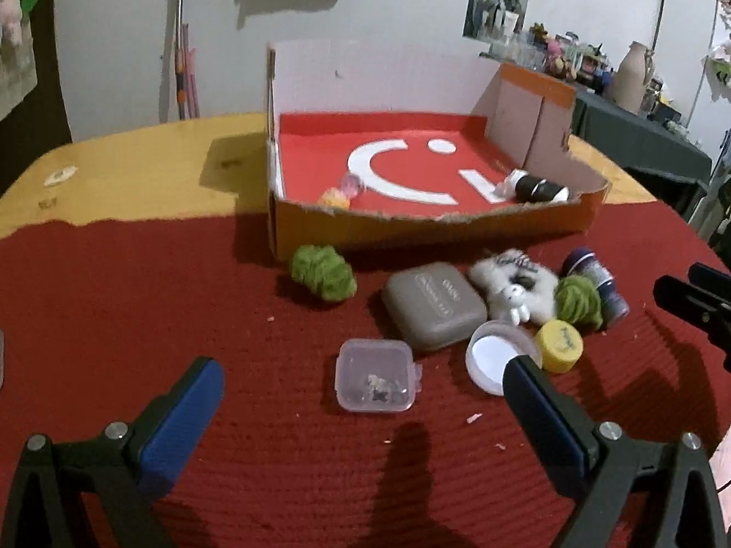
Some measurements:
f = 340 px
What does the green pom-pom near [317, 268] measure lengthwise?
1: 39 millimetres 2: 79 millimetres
1: 39 millimetres
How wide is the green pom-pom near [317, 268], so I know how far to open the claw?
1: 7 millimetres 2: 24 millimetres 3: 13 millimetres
2: 24 millimetres
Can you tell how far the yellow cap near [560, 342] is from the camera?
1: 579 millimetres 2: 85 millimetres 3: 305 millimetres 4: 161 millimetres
4: 161 millimetres
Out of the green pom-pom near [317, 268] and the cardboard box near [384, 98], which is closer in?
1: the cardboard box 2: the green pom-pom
2: the green pom-pom
